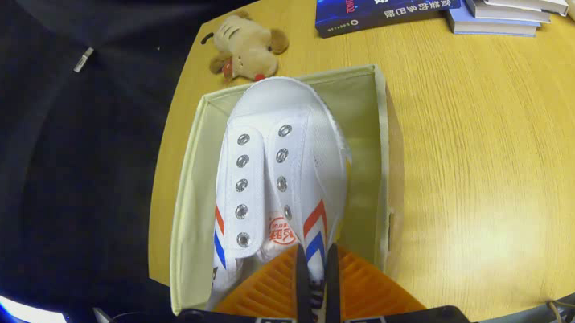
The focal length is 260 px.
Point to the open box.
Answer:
(380, 151)

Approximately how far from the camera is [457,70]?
31.6 centimetres

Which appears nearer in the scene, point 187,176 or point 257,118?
point 257,118

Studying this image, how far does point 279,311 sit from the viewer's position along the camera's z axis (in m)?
0.084

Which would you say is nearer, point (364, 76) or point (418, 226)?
point (364, 76)

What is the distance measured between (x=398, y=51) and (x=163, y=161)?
56.0 centimetres

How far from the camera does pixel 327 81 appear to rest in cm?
21.0

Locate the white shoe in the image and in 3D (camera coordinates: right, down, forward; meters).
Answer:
[280, 167], at (-0.004, 0.004, 0.144)

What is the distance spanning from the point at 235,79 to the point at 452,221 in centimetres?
49.6

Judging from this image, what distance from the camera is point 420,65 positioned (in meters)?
0.348

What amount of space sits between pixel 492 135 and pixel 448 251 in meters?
0.181

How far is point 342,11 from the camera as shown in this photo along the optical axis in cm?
39.3

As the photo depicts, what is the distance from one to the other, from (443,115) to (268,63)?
318 mm

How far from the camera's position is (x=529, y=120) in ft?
0.788

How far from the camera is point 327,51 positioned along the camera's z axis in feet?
1.437

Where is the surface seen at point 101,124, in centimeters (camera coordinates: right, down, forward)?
(-64.2, -13.0, 73.2)

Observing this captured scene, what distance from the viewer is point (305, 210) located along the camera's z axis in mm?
133

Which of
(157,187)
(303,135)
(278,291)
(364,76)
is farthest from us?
(157,187)

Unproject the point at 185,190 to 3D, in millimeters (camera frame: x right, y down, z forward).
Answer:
(-103, 34, 250)
